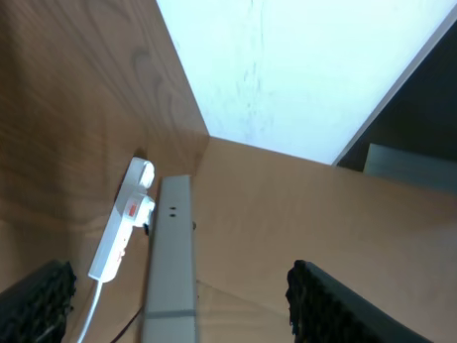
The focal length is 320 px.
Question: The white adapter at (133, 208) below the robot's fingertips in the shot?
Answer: No.

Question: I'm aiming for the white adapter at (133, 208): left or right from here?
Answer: Left.

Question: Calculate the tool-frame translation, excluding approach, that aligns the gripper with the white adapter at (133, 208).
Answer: Left 7.8 cm; down 21.2 cm.

